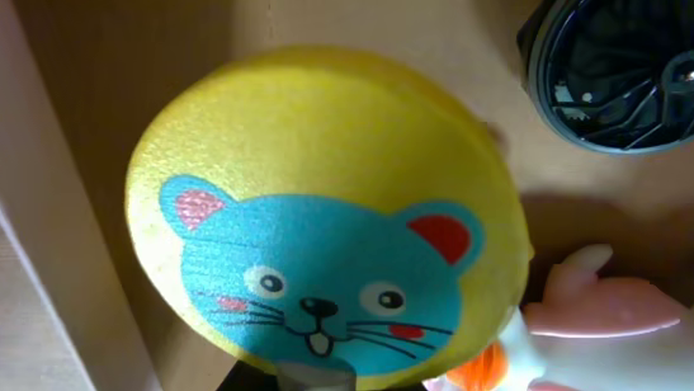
I wonder if the point at <661, 254> is further away from the camera than the point at <542, 95>. Yes or no?
Answer:
yes
I wonder if the point at <661, 357> is further away from the camera than the point at <607, 108>. Yes or no?
Answer:
yes
Report the point-to-point distance between the point at <661, 357> and the point at <192, 39>. Report lengths in mm.
Answer:
175 millimetres
how far is the point at <661, 254> from the point at <415, 4> in real life
Report lengths in mm.
Answer:
123 millimetres
Measure the straight-line distance from the point at <607, 108> to the point at <680, 306>. Report lengths in mm.
Answer:
76 millimetres
Would you say the point at <415, 4> lies more than 73 millimetres from where the camera is? Yes or no?
Answer:
yes
Give the depth of the point at <680, 306> relative to the camera. Report lengths in mm.
Answer:
134 millimetres
Estimate the camera's range to the point at <192, 39>. Report lengths in mm.
Answer:
134 millimetres
